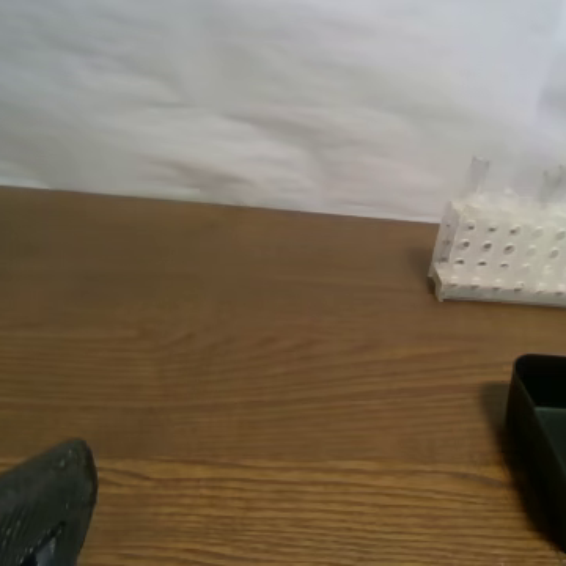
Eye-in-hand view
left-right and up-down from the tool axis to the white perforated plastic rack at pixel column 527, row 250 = 16.3 cm right; 10.8 cm down
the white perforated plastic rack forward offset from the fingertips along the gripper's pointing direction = 37.3 cm
